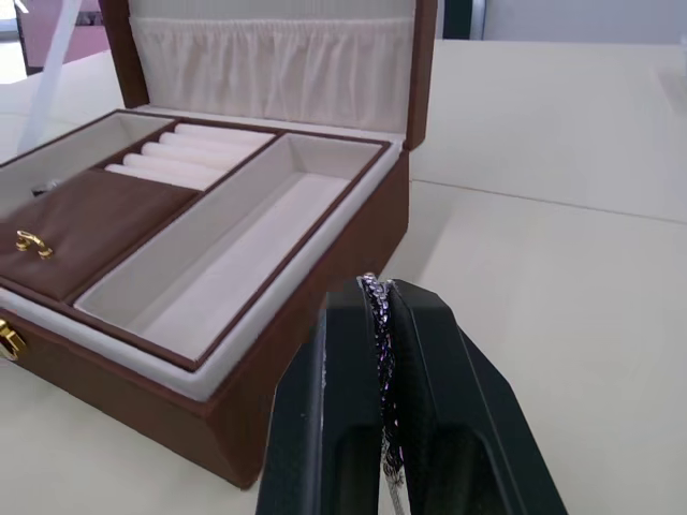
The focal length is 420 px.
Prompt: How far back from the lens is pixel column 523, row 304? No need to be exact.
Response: approximately 20 cm

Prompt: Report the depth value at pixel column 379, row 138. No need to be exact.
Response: approximately 24 cm

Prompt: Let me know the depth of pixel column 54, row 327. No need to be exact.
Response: approximately 14 cm

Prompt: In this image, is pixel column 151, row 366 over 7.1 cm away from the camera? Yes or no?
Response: yes

